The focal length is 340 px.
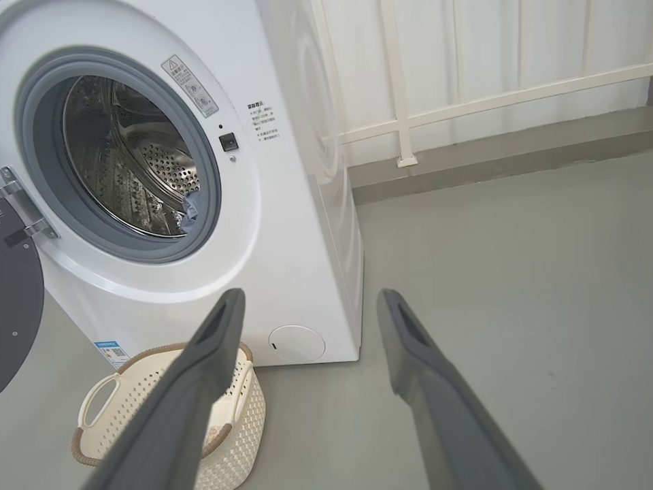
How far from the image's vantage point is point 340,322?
1.820 feet

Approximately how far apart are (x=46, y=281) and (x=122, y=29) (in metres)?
0.482

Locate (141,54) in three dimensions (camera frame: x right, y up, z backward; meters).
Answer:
(-0.220, 0.228, -0.379)

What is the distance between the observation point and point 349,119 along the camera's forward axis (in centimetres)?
114.6

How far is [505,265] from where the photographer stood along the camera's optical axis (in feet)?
2.529

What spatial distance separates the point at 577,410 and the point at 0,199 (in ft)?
2.903

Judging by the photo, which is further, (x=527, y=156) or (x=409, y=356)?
(x=527, y=156)

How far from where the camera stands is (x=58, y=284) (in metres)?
0.583

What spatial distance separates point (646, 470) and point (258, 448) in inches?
19.75

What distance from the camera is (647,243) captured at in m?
0.717

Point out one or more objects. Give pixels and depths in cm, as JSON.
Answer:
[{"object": "black-rimmed door", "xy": [18, 292], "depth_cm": 48.1}]

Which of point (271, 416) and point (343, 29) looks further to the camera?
point (343, 29)

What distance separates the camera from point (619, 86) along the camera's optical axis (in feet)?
3.569

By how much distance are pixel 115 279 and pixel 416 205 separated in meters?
0.889

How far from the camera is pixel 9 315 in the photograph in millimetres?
468

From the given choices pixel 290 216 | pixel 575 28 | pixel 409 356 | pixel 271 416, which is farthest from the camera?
pixel 575 28

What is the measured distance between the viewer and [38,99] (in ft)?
1.355

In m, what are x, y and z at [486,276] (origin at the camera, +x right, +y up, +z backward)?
(0.341, -0.069, -0.750)
